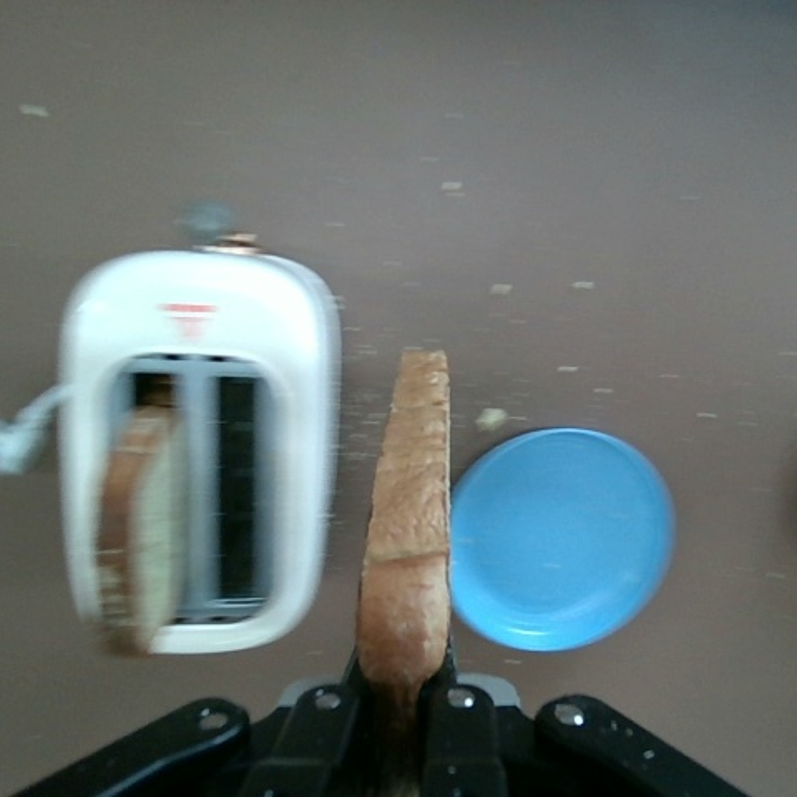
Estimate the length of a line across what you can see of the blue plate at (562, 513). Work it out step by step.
Physical size ≈ 19.6 cm
Edges: (562, 429), (562, 650)
Size in pixels = 650 - 429 = 221 px
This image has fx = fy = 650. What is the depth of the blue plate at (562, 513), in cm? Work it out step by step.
Distance = focal length · physical size / size in pixels = 650 · 19.6 / 221 = 57.6 cm
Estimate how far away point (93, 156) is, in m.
0.440
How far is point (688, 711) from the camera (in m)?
0.623
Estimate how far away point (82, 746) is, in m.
0.528
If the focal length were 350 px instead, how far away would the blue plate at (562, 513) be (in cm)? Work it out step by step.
Distance = focal length · physical size / size in pixels = 350 · 19.6 / 221 = 31.0 cm
